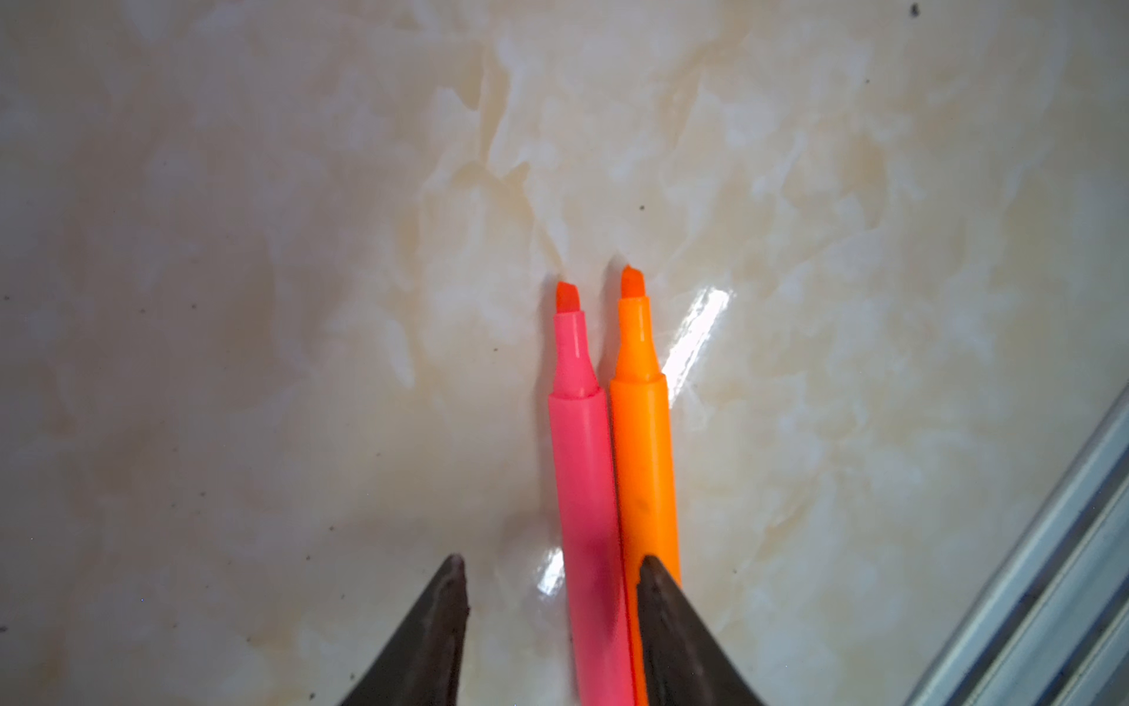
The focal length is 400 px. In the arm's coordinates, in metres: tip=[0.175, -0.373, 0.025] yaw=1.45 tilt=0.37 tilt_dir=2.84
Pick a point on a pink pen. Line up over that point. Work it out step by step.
Pink pen: pixel (586, 489)
Going straight down, the gripper lands at: (541, 533)
Gap right in the image ~ 0.011 m
Gap up in the image ~ 0.017 m
Image right, in the arm's axes = (cos(yaw), sin(yaw)) = (cos(1.45), sin(1.45)) = (0.121, 0.993)
Image up, in the arm's axes = (-sin(yaw), cos(yaw)) = (-0.993, 0.121)
Move = gap right * image right + gap up * image up = 0.011 * (0.121, 0.993) + 0.017 * (-0.993, 0.121) = (-0.016, 0.013) m
Goal = tip + move = (0.175, -0.373) + (-0.016, 0.013) = (0.159, -0.360) m
Distance to move = sqrt((-0.016)**2 + 0.013**2) = 0.021 m
Lined up already (within 0.02 m)? 0.021 >= 0.02, so no
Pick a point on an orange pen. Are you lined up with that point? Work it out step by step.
Orange pen: pixel (648, 451)
Going straight down, the gripper lands at: (541, 533)
Gap right in the image ~ 0.026 m
Gap up in the image ~ 0.027 m
Image right, in the arm's axes = (cos(yaw), sin(yaw)) = (cos(1.45), sin(1.45)) = (0.121, 0.993)
Image up, in the arm's axes = (-sin(yaw), cos(yaw)) = (-0.993, 0.121)
Move = gap right * image right + gap up * image up = 0.026 * (0.121, 0.993) + 0.027 * (-0.993, 0.121) = (-0.024, 0.029) m
Goal = tip + move = (0.175, -0.373) + (-0.024, 0.029) = (0.151, -0.344) m
Distance to move = sqrt((-0.024)**2 + 0.029**2) = 0.038 m
Lined up (within 0.02 m)? 0.038 >= 0.02, so no
